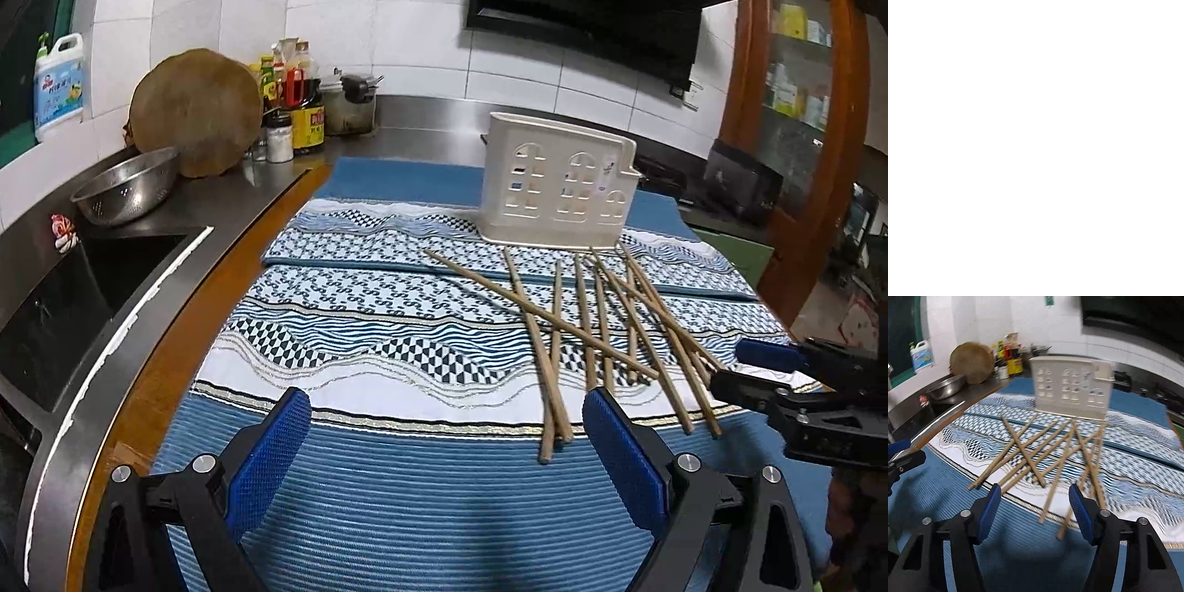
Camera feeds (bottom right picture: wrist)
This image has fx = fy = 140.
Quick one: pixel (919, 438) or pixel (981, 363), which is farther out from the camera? pixel (981, 363)
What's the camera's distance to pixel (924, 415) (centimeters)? 58.5
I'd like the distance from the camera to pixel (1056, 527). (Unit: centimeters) 15.3
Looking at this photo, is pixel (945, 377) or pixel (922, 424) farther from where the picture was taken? pixel (945, 377)
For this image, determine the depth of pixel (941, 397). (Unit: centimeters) 66.0
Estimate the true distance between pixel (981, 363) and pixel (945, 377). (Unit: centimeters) 37.3
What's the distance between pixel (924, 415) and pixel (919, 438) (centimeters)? 33.1
